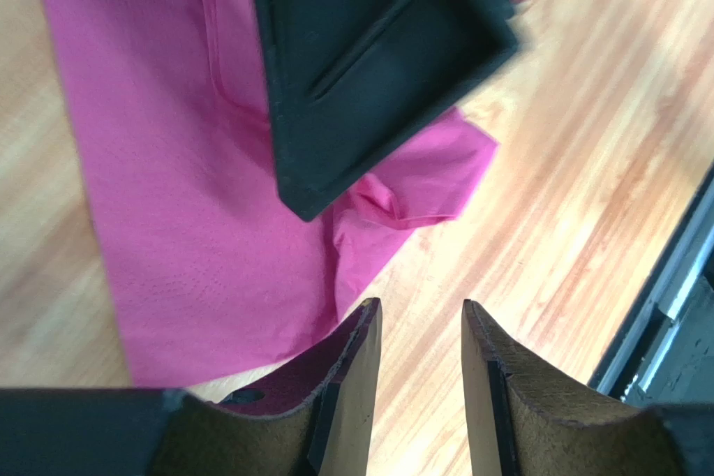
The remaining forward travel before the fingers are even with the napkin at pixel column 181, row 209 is 33 millimeters.
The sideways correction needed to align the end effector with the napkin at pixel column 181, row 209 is 85 millimeters left.
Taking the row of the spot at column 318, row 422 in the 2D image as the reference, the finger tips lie above it.
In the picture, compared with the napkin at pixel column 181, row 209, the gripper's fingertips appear lower.
